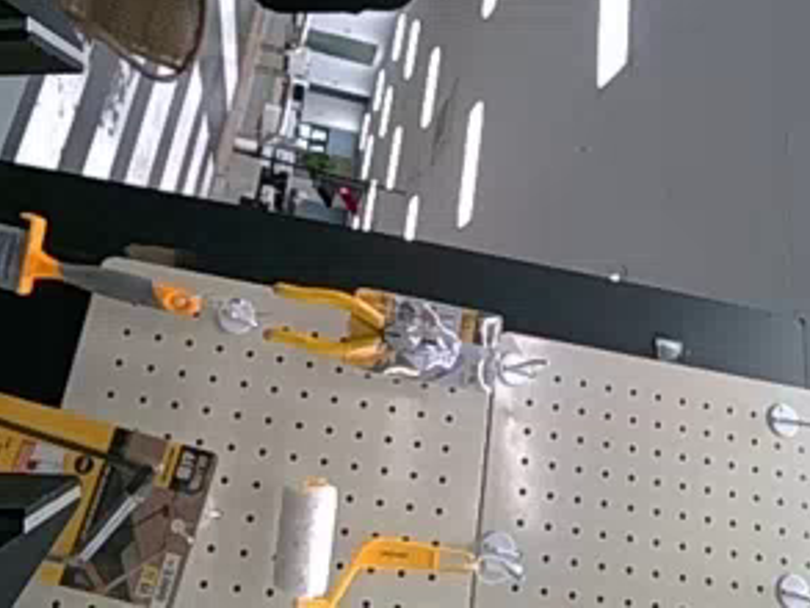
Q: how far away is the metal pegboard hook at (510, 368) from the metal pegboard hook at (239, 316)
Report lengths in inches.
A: 10.7
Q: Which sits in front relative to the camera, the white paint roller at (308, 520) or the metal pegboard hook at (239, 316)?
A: white paint roller
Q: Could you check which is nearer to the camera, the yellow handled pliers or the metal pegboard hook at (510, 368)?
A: yellow handled pliers
